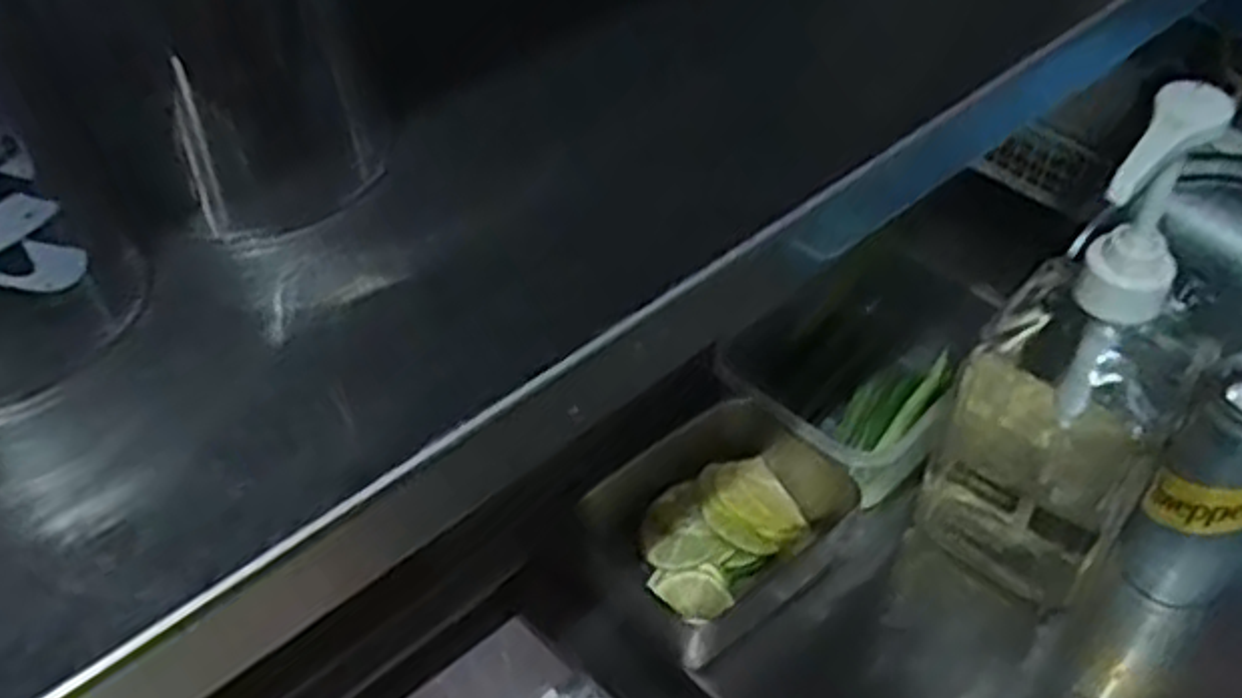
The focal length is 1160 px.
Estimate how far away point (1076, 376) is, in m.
0.532
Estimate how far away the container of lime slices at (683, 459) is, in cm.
64.3
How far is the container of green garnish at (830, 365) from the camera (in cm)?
72.8
